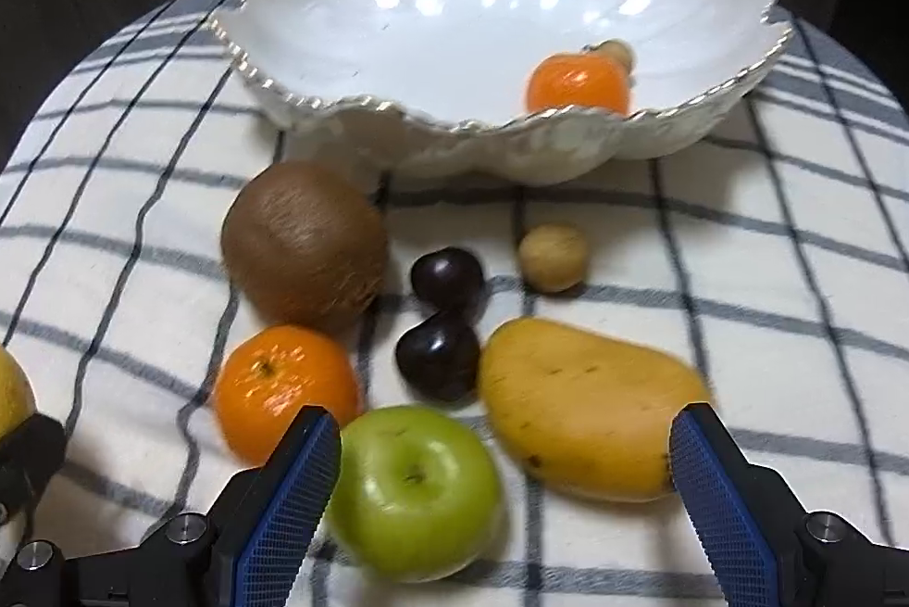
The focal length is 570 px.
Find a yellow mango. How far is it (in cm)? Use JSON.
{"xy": [585, 407], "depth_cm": 15.0}
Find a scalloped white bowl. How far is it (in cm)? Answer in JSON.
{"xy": [400, 31], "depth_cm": 32.2}
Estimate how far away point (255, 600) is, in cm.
6.7
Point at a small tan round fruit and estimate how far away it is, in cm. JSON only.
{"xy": [554, 252], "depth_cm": 20.2}
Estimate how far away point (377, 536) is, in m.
0.122
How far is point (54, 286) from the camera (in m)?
0.209
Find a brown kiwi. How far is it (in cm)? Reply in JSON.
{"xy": [302, 239], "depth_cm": 17.4}
